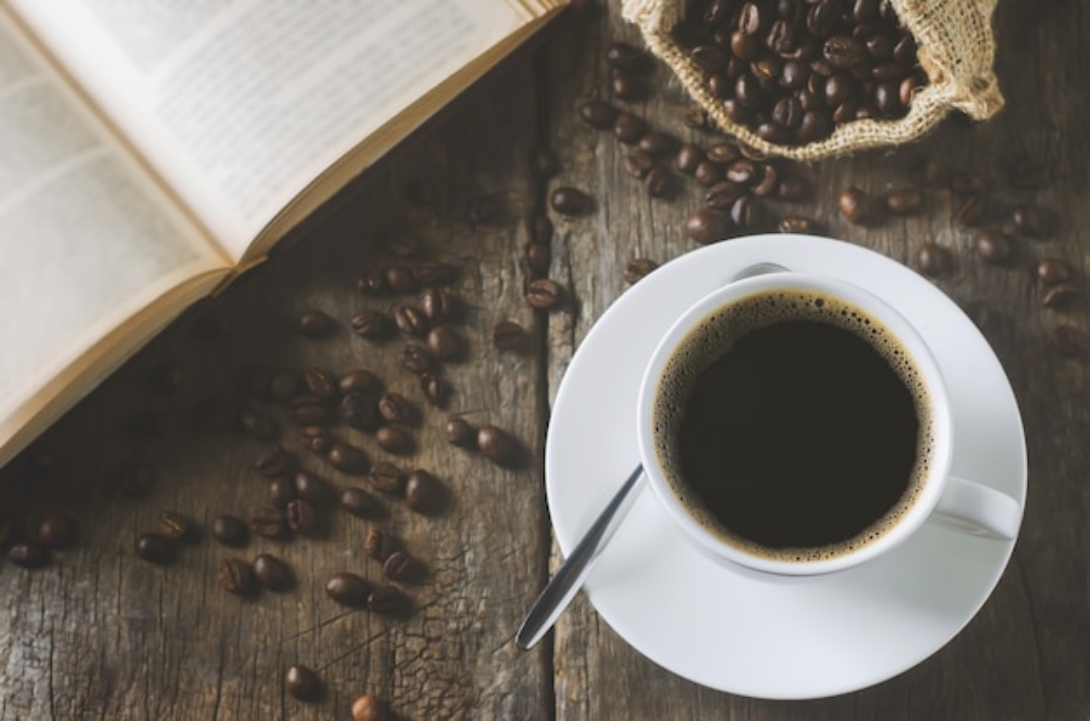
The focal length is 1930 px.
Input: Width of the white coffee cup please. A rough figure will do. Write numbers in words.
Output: nine centimetres
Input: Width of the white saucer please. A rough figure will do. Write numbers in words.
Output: fifteen centimetres
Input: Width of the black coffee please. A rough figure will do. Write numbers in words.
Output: eight centimetres
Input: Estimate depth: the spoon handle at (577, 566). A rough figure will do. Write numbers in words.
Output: sixty centimetres
